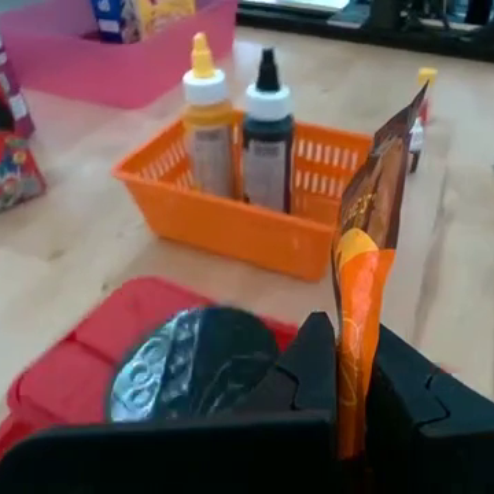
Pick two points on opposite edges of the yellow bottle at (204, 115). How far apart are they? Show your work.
True size ≈ 3.3 cm
Endpoints: (183, 116), (232, 114)
Apparent size = √((232 - 183)² + (116 - 114)²) = 49 px
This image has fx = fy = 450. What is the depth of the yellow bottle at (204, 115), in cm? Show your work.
Depth = focal length · true size / apparent size = 450 · 3.3 / 49 = 30.3 cm
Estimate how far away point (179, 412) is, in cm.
11.4
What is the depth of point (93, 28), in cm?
59.7
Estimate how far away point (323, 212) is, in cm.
34.3
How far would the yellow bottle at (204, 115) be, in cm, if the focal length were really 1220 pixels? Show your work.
Depth = focal length · true size / apparent size = 1220 · 3.3 / 49 = 82.2 cm
